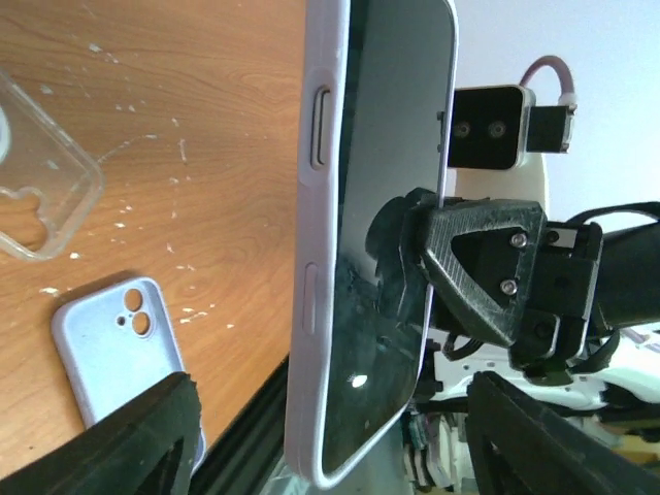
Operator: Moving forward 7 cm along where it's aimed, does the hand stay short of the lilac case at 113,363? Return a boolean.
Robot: True
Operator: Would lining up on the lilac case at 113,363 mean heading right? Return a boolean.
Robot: False
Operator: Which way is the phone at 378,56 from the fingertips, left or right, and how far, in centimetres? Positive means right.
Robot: 1.1
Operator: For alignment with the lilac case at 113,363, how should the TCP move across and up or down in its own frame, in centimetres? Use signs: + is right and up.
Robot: [-14.0, -10.3]
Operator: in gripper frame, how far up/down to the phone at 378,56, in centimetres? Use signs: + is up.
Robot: 7.3
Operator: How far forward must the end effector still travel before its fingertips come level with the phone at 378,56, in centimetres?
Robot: 4.2
